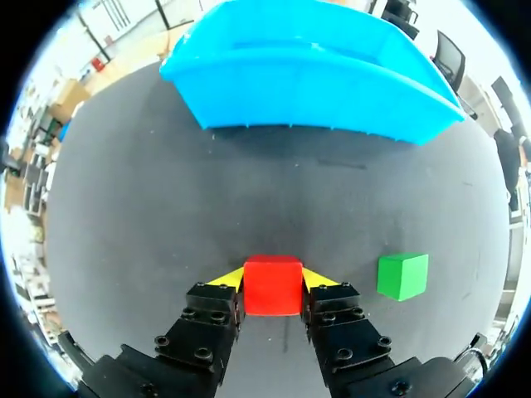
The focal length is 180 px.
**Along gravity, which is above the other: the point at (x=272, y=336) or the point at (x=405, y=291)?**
The point at (x=405, y=291).

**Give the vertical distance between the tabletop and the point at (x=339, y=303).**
4.8 cm.

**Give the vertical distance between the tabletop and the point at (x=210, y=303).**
4.2 cm.

